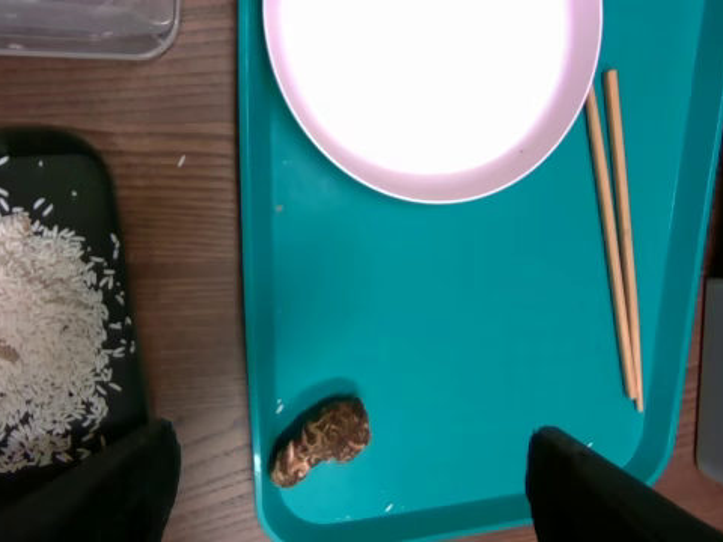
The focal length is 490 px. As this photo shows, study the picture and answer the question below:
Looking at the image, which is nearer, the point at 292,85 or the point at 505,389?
the point at 292,85

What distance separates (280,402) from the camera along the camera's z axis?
0.295 m

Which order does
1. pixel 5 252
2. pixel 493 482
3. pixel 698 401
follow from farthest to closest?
pixel 698 401, pixel 493 482, pixel 5 252

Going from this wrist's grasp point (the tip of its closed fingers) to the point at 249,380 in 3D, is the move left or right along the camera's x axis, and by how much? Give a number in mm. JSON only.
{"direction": "left", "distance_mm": 60}

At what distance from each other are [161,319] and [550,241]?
0.803 feet

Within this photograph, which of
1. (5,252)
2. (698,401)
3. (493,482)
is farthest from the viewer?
(698,401)

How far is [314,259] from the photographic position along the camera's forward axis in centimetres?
28.5

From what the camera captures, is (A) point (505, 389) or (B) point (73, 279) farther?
(A) point (505, 389)

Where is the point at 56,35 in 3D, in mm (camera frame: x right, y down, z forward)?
(-147, -114, 232)

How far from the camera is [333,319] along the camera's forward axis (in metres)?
0.294

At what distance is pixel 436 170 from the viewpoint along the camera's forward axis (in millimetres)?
287

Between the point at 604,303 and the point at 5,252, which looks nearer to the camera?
the point at 5,252

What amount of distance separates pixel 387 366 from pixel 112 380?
0.159 metres

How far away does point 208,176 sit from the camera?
26.3 centimetres

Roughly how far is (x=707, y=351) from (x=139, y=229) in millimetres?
402

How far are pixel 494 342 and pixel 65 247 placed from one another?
0.849 ft

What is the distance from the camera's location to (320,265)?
0.286 m

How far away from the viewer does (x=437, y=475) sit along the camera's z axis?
33.3 centimetres

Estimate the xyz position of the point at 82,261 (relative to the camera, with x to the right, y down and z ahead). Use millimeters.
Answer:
(-145, -5, 250)

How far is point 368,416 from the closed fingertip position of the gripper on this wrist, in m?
0.202

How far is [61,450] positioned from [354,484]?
17.5 cm

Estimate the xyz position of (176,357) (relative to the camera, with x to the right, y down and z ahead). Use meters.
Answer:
(-0.105, 0.049, 0.277)

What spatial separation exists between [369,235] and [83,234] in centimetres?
15.4

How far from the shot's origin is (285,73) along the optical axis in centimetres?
24.9

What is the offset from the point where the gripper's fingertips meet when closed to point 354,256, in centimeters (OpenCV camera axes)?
(-0.2, -4.2, 19.5)

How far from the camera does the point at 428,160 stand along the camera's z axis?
0.285m

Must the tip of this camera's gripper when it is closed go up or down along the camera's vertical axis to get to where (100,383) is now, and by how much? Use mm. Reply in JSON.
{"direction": "down", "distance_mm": 27}
